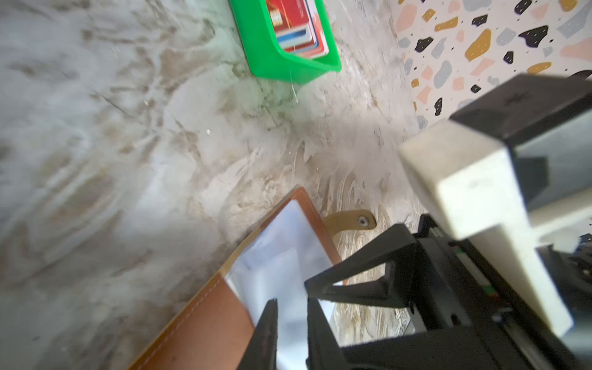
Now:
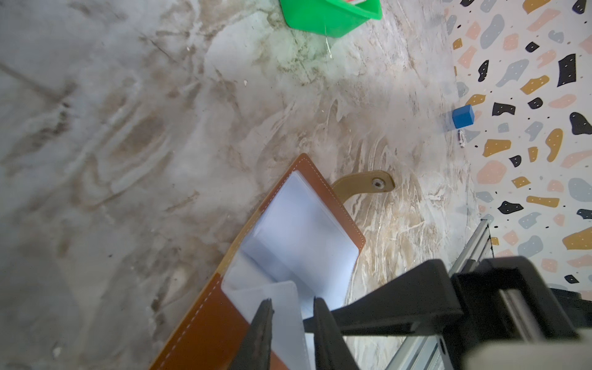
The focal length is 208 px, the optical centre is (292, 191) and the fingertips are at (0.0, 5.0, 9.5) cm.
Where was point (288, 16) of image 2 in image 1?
[253, 67]
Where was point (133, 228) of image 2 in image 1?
[69, 300]
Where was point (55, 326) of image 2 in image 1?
out of view
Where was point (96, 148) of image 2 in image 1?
[28, 215]
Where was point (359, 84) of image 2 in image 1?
[325, 125]
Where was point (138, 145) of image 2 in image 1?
[81, 207]
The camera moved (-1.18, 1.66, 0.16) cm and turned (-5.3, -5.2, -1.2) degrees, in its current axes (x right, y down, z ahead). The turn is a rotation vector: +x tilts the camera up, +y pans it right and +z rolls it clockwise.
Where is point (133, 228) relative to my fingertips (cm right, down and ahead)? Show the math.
Match in image 1: (69, 300)
Lens distortion: small, but non-square pixels can throw off triangulation
Depth by eye ~ 9.8 cm
Right of the camera = (x - centre x) * depth / focal length = (133 - 292) * 9.8 / 208 = -7.5 cm
Down from the camera = (y - centre y) * depth / focal length = (228 - 191) * 9.8 / 208 = 1.7 cm
Offset = (right, down, depth) - fingertips = (-7.5, 1.7, 9.8) - (0.0, 5.0, 9.5) = (-7.5, -3.3, 0.3) cm
Would the fingertips close on that exact spot? no
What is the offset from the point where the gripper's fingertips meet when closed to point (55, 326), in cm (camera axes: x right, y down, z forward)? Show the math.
Match in image 1: out of view, so can't triangulate
Depth by eye ~ 8.0 cm
Right of the camera ~ -9.2 cm
Down from the camera ~ 4.8 cm
Offset = (right, down, depth) - fingertips = (-9.2, 4.8, 8.0) - (0.0, 5.0, 9.5) = (-9.2, -0.2, -1.5) cm
Would the fingertips close on that exact spot? no
